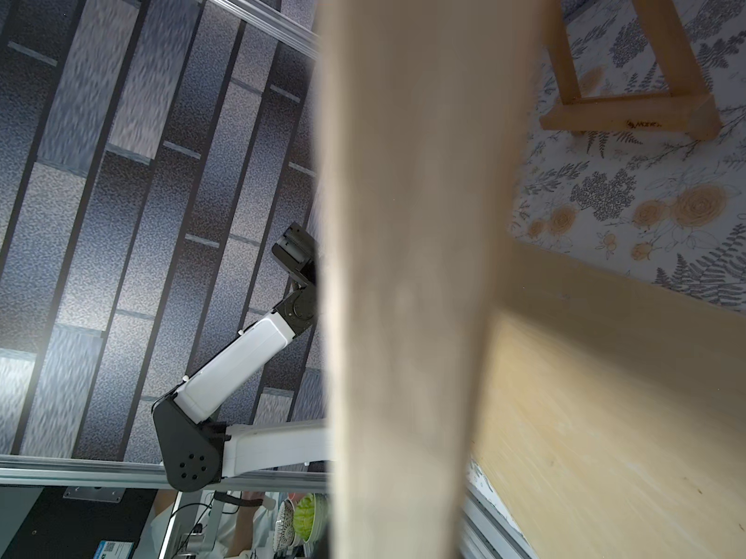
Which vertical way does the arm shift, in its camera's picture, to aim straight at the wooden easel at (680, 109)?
up
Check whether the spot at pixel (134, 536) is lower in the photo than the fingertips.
yes
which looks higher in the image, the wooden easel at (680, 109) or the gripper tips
the wooden easel at (680, 109)
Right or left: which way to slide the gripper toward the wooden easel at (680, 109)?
right
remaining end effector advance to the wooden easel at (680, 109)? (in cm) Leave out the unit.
26.1
